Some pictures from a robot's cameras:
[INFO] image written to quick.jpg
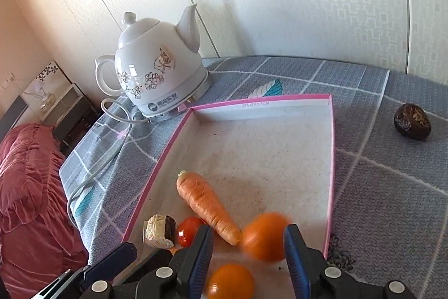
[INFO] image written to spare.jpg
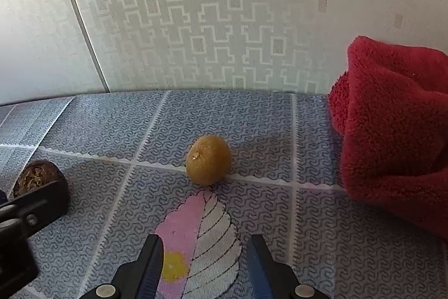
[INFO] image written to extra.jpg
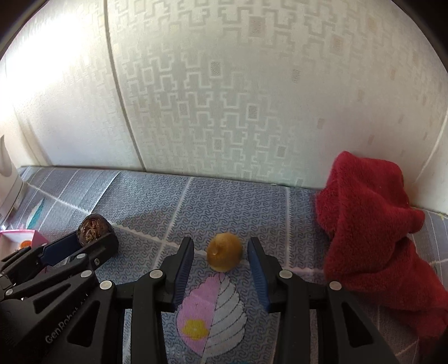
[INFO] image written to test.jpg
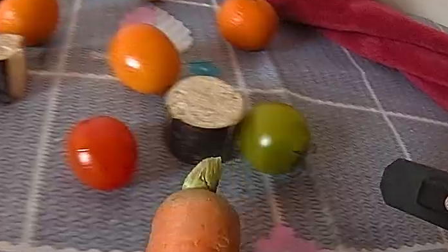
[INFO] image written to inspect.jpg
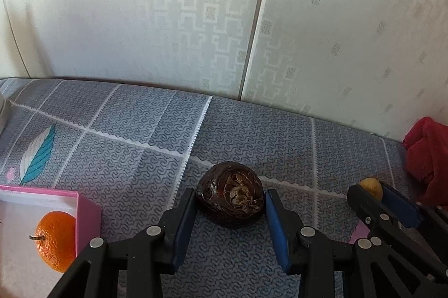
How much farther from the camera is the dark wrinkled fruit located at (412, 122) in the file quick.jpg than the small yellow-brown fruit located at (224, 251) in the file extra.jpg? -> 0.056 m
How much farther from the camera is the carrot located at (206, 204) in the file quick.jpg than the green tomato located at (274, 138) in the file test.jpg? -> 0.028 m
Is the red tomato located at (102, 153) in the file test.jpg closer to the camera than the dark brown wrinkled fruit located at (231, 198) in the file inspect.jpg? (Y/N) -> N
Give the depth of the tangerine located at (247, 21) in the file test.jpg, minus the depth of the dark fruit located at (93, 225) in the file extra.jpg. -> 0.111 m
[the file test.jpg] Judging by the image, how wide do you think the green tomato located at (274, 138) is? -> Around 0.031 m
